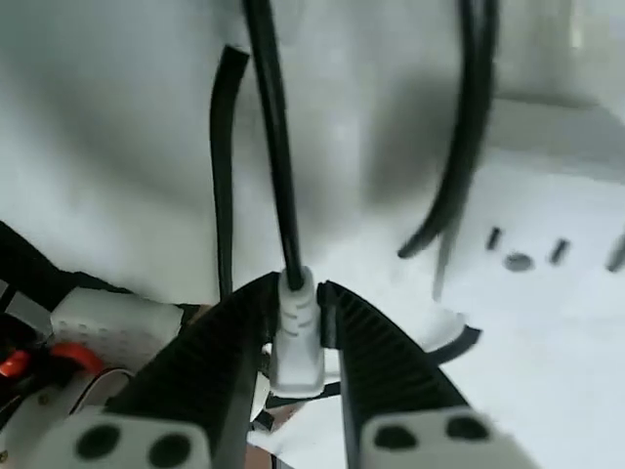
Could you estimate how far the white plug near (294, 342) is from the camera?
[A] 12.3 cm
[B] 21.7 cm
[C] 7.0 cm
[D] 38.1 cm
[A]
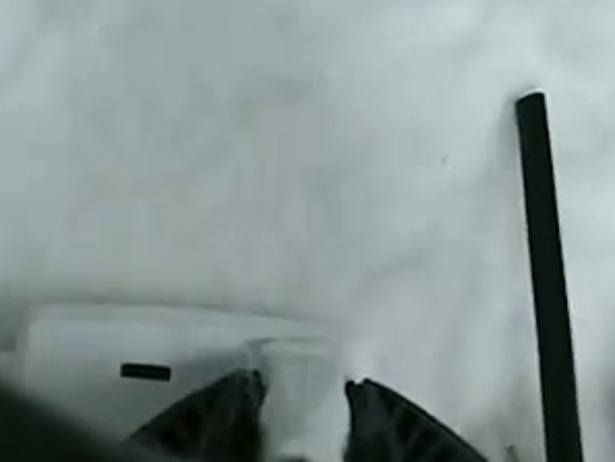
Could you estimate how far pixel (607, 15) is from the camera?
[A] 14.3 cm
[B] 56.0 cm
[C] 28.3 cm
[A]
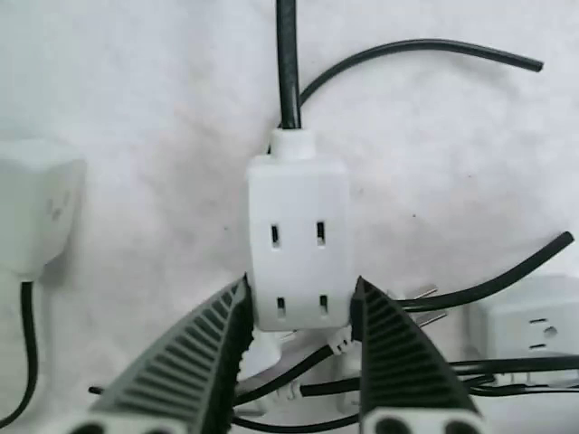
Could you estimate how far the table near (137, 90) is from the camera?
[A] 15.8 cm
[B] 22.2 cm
[A]
